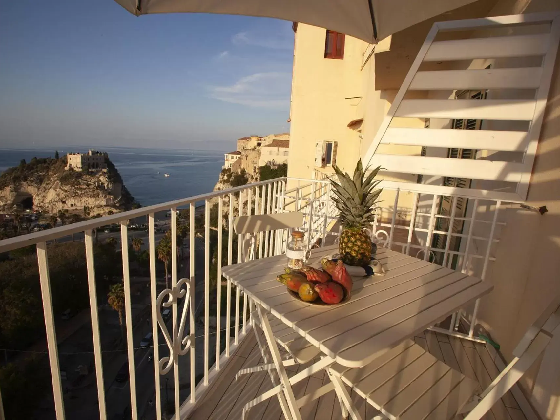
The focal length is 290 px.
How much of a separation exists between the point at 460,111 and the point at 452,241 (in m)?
2.45

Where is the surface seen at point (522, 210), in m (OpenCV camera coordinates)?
(1.72, 0.00, 2.13)

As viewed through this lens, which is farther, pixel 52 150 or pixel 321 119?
pixel 52 150

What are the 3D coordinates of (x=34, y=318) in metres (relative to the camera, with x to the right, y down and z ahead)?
(-9.55, 4.22, 10.94)

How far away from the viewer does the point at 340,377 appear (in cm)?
135

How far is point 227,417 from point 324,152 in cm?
1055

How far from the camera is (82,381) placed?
18.1 metres

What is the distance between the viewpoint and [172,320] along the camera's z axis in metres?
1.50

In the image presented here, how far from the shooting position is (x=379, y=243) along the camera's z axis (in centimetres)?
275

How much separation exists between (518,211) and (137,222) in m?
2.63

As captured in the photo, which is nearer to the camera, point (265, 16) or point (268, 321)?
point (268, 321)

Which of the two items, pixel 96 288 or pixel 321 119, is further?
pixel 321 119

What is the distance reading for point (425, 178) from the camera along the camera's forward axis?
229 inches

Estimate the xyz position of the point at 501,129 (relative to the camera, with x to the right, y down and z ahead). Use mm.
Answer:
(2242, -814, 3020)

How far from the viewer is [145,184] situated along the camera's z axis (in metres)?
73.3

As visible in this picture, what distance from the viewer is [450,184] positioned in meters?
4.64

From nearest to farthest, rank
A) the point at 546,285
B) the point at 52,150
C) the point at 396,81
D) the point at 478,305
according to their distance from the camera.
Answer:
the point at 546,285 → the point at 478,305 → the point at 396,81 → the point at 52,150

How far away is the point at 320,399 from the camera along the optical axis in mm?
1820

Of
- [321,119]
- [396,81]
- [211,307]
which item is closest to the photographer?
[396,81]

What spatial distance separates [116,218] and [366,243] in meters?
1.25

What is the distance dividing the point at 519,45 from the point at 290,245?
2256mm

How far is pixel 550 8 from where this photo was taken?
2236 millimetres

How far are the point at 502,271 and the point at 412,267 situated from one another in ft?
3.45
